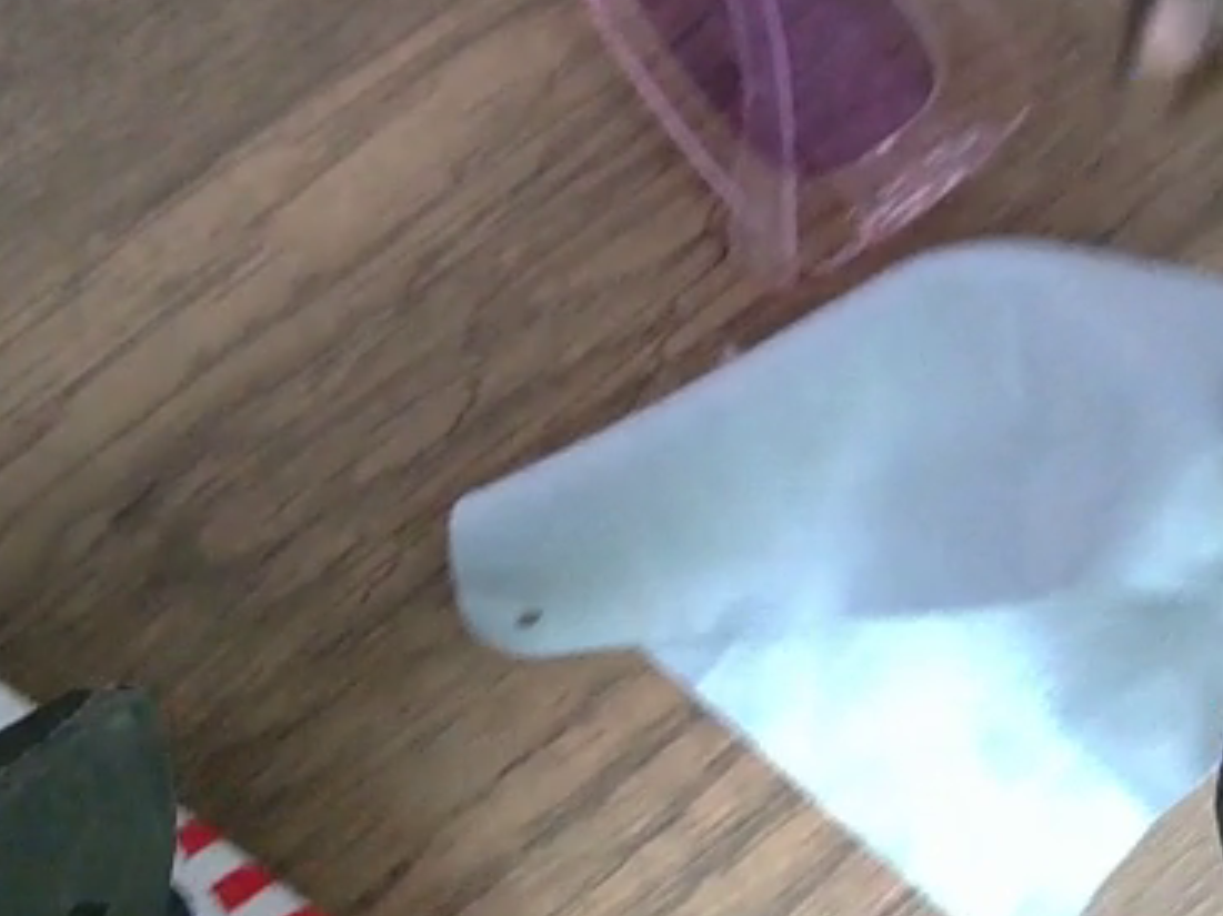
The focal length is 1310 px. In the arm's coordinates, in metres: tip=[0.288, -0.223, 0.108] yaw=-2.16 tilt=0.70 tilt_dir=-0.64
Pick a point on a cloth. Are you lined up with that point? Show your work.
Cloth: at (954, 547)
Where the gripper would land if lowered straight down: (674, 696)
Offset right in the image: about 0.041 m
Offset up in the image: about 0.020 m
Image right, in the arm's axes = (cos(yaw), sin(yaw)) = (cos(-2.16), sin(-2.16)) = (-0.556, -0.831)
Image up, in the arm's axes = (-sin(yaw), cos(yaw)) = (0.831, -0.556)
Move = offset right * image right + offset up * image up = 0.041 * (-0.556, -0.831) + 0.020 * (0.831, -0.556) = (-0.006, -0.045) m
Target = tip + move = (0.288, -0.223) + (-0.006, -0.045) = (0.282, -0.268) m
Length of the move = sqrt((-0.006)^2 + (-0.045)^2) = 0.045 m
Lined up (within 0.02 m)? 0.045 >= 0.02, so no
